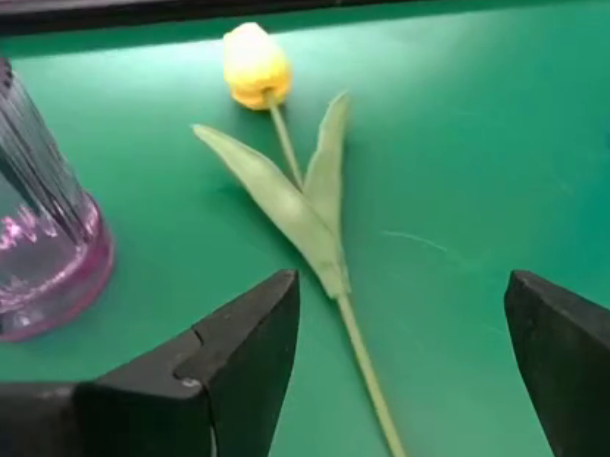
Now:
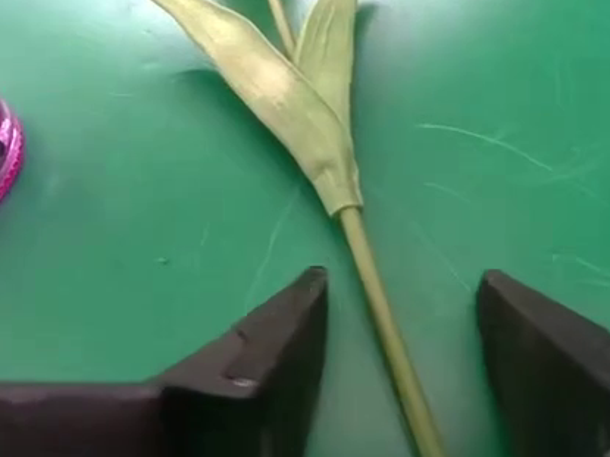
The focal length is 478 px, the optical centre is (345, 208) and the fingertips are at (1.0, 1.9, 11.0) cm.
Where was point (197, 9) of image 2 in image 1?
[234, 151]
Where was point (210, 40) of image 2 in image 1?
[244, 172]
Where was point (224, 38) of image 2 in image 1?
[253, 171]
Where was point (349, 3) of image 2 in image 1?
[336, 150]
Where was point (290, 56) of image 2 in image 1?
[299, 186]
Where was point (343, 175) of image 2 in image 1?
[337, 271]
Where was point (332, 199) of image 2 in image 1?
[331, 287]
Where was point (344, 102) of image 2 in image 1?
[336, 220]
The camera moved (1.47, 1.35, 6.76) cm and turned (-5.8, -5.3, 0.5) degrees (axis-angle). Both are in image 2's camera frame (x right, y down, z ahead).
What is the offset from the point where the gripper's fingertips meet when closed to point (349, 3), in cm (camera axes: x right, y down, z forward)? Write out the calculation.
In image 1: (336, 150)
Lens distortion: small
Corrected for the turn = (336, 150) rotated by (5.8, 5.3, -0.5) degrees = (380, 100)
Parallax in y = 100 - 3 = 97 px
Pixels from centre = 100 - 208 = -108 px
Depth = (focal length * move down - pixels from centre * move ahead) / parallax = (478 * 1.35 - (-108) * 6.76) / 97 = (645.3 - (-730.08)) / 97 = 1375.38 / 97 = 14.2 cm
Right of the camera = (x - centre x) * depth / focal length = (349 - 345) * 14.2 / 478 = 0.1 cm
Down from the camera = (y - centre y) * depth / focal length = (3 - 208) * 14.2 / 478 = -6.1 cm
Offset = (right, down, depth) - fingertips = (0.1, -6.1, 14.2) - (1.0, 1.9, 11.0) = (-0.9, -8.0, 3.2) cm
Would the fingertips close on that exact spot? no
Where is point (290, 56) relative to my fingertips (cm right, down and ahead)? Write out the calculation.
In image 1: (299, 186)
Lens distortion: small
Corrected for the turn = (299, 186) rotated by (5.8, 5.3, -0.5) degrees = (343, 138)
Parallax in y = 138 - 56 = 82 px
Pixels from centre = 138 - 208 = -70 px
Depth = (focal length * move down - pixels from centre * move ahead) / parallax = (478 * 1.35 - (-70) * 6.76) / 82 = (645.3 - (-473.2)) / 82 = 1118.5 / 82 = 13.6 cm
Right of the camera = (x - centre x) * depth / focal length = (290 - 345) * 13.6 / 478 = -1.6 cm
Down from the camera = (y - centre y) * depth / focal length = (56 - 208) * 13.6 / 478 = -4.3 cm
Offset = (right, down, depth) - fingertips = (-1.6, -4.3, 13.6) - (1.0, 1.9, 11.0) = (-2.6, -6.2, 2.6) cm
Would the fingertips close on that exact spot? no
